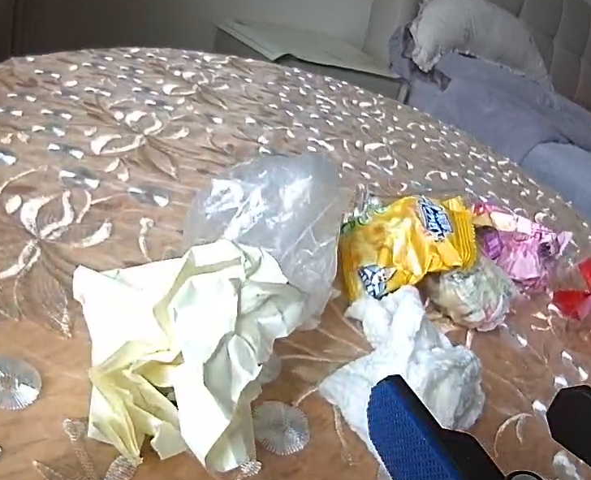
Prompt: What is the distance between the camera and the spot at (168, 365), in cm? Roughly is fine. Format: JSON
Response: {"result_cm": 14}

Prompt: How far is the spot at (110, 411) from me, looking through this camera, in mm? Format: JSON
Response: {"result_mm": 144}

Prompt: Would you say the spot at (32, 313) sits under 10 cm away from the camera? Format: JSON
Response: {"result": false}

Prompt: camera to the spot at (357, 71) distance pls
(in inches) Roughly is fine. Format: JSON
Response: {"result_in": 52}

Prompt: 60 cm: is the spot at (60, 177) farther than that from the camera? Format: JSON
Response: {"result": false}

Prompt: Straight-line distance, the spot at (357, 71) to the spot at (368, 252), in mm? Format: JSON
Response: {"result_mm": 1176}

